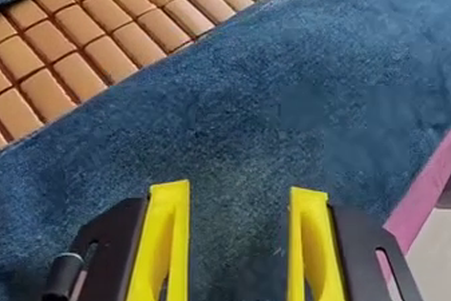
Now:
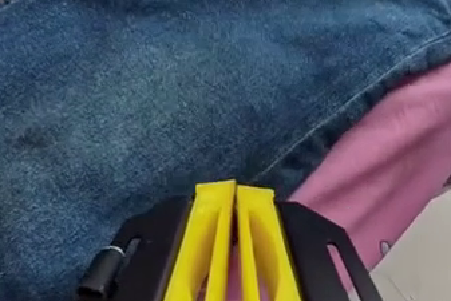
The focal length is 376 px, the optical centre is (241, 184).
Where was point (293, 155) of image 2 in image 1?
hidden
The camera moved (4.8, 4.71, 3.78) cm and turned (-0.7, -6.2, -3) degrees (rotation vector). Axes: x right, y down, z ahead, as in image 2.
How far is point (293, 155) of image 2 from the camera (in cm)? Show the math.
Same point in image 1: hidden, so can't triangulate
Estimated depth ≈ 22.3 cm
